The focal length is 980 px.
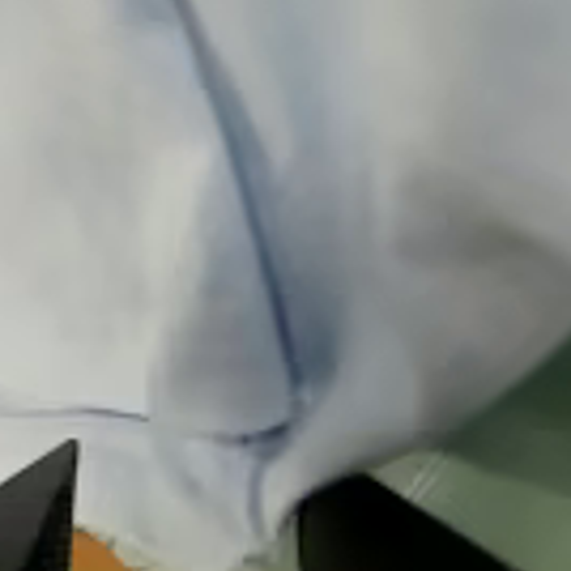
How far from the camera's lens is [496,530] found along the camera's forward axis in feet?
0.504

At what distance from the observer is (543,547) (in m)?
0.150

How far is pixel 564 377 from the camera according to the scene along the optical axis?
0.134m

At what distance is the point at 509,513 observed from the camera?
15.0cm

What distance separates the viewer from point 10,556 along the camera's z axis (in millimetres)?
139

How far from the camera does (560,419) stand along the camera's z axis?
0.138 m

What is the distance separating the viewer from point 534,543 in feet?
0.495
